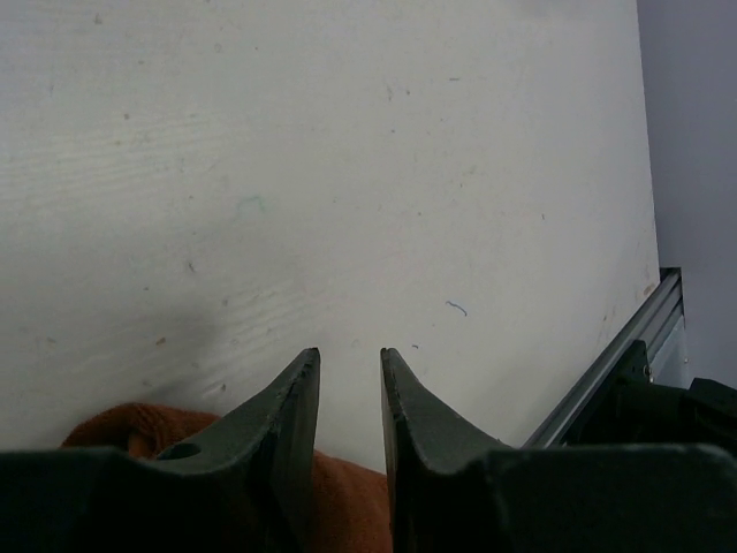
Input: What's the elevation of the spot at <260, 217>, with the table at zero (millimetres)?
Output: 0 mm.
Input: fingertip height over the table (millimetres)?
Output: 59 mm.
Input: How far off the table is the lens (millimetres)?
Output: 172 mm.
